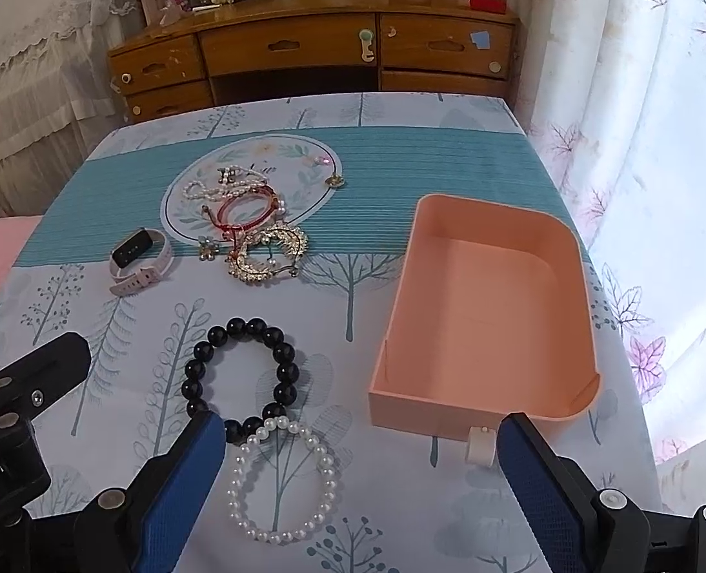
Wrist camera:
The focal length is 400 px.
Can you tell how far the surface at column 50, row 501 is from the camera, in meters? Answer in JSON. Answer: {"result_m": 0.198}
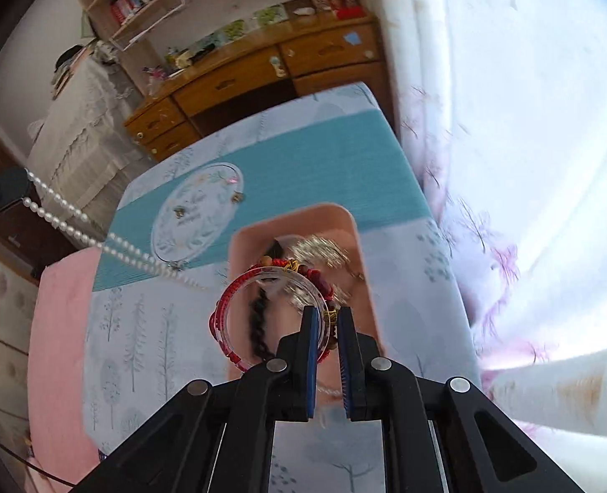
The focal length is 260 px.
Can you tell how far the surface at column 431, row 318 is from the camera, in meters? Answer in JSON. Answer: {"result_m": 0.197}
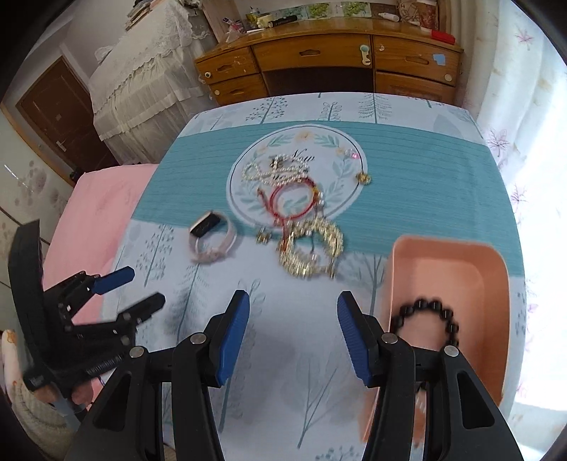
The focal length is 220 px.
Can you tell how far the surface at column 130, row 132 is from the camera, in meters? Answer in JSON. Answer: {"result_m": 1.203}
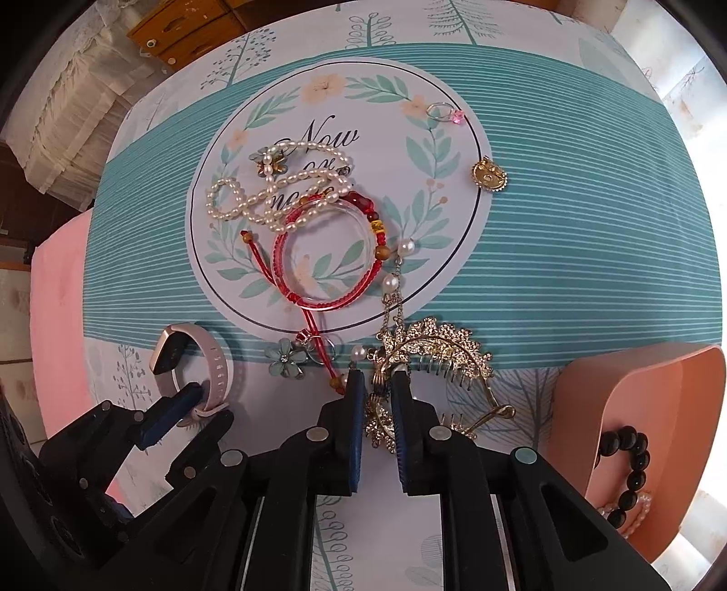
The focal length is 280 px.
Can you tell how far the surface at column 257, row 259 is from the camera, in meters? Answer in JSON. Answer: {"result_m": 0.143}
